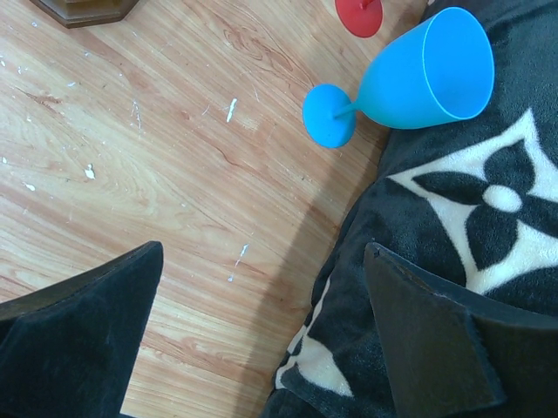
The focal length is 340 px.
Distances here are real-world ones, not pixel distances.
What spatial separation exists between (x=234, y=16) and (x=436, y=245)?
291mm

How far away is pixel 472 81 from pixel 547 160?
0.284 ft

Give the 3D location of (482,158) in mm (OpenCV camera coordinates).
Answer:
(159, -37, 258)

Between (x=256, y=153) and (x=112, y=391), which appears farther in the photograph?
(x=256, y=153)

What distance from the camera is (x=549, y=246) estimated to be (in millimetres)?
213

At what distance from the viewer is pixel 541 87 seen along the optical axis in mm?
262

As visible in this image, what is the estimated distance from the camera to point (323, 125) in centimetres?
39.2

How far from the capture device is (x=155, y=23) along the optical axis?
310 mm

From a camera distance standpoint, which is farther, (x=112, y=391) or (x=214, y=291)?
(x=214, y=291)

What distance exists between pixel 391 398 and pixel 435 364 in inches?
6.42

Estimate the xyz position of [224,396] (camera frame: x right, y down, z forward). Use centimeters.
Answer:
(-5.2, 19.2, 33.9)

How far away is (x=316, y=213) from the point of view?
1.282 ft

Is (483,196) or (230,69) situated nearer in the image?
(483,196)

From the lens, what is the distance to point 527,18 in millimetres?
295

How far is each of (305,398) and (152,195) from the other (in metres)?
0.21

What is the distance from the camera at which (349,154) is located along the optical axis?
1.353ft

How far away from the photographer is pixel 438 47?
0.28 m
